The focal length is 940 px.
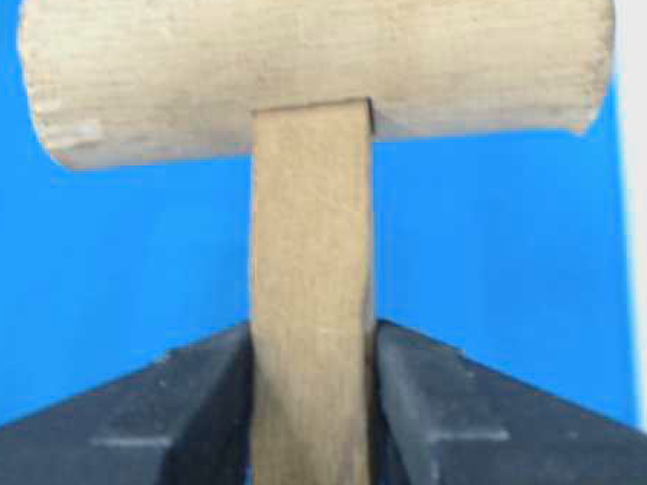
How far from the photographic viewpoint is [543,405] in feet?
0.307

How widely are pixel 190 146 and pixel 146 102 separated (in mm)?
10

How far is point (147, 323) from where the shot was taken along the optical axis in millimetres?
341

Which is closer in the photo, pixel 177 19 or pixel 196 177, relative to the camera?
pixel 177 19

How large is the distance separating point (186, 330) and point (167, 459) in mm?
261

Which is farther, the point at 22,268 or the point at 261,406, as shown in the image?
the point at 22,268

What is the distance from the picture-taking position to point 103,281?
35.7 centimetres

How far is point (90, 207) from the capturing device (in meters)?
0.380

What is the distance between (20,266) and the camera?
0.369 metres

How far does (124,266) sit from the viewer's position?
1.176 ft

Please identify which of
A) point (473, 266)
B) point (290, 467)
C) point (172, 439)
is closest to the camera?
point (172, 439)

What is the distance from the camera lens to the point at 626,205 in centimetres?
33.8

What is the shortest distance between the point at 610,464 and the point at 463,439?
0.49 inches

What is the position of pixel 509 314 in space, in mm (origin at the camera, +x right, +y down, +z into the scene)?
(63, 24, 317)

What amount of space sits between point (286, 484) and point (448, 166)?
242 millimetres

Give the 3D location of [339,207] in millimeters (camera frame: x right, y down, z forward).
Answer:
(2, -5, 144)

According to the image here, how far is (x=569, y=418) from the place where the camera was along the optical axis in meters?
0.089

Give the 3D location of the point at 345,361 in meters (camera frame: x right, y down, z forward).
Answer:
(0.003, 0.017, 0.134)

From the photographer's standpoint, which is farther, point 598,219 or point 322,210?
point 598,219

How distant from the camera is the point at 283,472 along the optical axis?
0.131 meters

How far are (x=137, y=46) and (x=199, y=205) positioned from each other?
0.217 metres

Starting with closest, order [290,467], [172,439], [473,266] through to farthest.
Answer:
[172,439], [290,467], [473,266]
